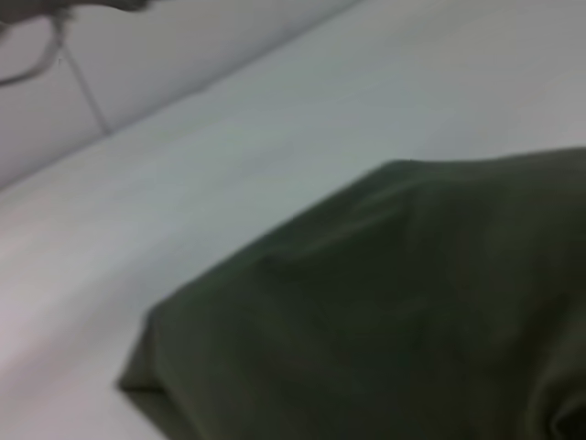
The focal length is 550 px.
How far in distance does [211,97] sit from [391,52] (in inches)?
11.19

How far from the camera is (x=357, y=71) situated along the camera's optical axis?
0.730 meters

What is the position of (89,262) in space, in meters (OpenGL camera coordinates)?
(-0.183, -0.035, -0.490)

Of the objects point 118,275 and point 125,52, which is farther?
point 125,52

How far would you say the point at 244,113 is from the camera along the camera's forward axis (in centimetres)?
73.8

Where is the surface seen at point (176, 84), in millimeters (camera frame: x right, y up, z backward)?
(-201, 226, -918)

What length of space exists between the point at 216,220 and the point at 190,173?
0.140 meters

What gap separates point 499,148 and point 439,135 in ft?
0.217

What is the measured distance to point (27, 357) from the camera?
0.390 m

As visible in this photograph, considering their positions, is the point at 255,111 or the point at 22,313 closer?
the point at 22,313

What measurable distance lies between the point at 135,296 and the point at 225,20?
662 millimetres

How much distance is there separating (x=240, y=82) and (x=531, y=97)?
1.662ft

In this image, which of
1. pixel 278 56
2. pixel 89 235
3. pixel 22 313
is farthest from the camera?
pixel 278 56

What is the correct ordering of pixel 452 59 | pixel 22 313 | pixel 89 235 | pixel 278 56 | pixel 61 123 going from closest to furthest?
1. pixel 22 313
2. pixel 89 235
3. pixel 452 59
4. pixel 61 123
5. pixel 278 56

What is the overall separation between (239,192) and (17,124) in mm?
455

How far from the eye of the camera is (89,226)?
564mm

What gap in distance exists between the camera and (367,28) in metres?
0.920

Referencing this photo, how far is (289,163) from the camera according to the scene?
0.537m

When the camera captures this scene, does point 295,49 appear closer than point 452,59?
No

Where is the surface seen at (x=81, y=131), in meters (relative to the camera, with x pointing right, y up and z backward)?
(-0.329, 0.137, -0.846)

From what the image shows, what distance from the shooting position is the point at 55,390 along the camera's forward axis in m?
0.348

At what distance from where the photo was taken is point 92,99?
84.4 centimetres

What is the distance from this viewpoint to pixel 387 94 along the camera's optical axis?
618 mm
